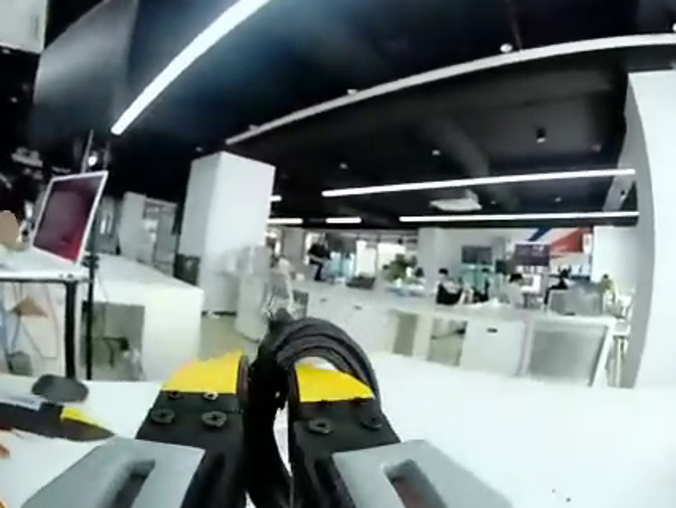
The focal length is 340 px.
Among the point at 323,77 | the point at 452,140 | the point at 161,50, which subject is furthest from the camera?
the point at 452,140

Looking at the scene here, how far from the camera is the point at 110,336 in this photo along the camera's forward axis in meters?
1.831

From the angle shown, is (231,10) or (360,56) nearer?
(231,10)

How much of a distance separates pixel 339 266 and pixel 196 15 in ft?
11.960

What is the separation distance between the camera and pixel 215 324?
4049 mm

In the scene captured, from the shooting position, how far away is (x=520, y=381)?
0.839 meters

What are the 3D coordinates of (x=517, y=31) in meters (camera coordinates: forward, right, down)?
(1.929, 1.527, -1.619)

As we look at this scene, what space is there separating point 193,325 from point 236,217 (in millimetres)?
2928

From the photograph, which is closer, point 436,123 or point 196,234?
point 436,123

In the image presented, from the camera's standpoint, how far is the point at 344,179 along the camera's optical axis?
205.85 inches

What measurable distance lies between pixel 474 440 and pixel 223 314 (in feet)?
14.734

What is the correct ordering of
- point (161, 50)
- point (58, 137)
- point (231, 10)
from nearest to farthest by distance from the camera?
point (58, 137)
point (231, 10)
point (161, 50)

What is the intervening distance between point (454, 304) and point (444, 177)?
251.6cm

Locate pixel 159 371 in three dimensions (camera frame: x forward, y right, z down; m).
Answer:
(1.861, -1.100, 0.801)

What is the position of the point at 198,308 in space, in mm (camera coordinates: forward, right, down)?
(2064, -905, 375)

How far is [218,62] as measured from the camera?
2.750 m

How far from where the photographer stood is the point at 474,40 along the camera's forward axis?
216.8cm

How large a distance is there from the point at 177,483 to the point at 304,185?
5582mm

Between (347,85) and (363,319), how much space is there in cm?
222.5

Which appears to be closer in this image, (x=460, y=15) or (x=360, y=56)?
(x=460, y=15)

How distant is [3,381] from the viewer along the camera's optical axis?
0.313m

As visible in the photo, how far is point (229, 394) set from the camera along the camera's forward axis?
0.088m

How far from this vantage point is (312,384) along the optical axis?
98 mm
